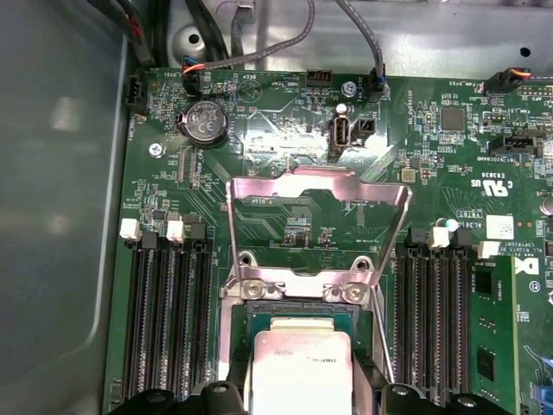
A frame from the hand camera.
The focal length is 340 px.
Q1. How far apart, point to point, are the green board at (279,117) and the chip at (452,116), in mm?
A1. Looks like 87 mm.

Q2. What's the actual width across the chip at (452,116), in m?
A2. Looks like 0.011 m.

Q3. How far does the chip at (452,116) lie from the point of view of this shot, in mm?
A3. The chip at (452,116) sits about 170 mm away.

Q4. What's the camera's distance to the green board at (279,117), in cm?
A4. I'd say 17.1 cm.

